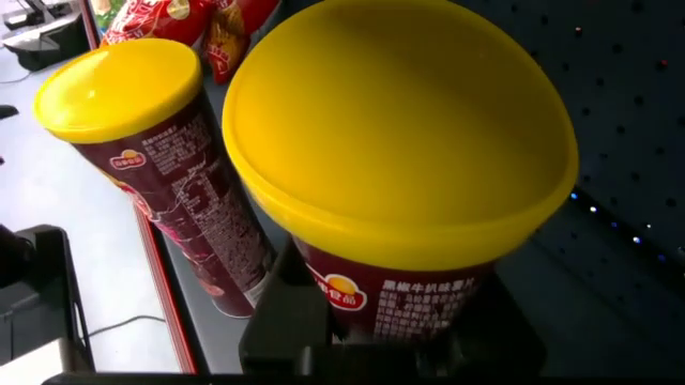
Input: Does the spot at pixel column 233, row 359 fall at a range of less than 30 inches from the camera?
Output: Yes
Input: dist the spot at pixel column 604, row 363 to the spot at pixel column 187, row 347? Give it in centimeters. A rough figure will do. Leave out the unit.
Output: 32
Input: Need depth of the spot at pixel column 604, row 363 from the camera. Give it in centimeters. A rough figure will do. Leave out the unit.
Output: 25
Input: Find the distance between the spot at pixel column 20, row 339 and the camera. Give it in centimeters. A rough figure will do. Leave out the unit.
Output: 45
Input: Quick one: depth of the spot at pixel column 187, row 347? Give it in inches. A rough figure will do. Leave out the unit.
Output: 12
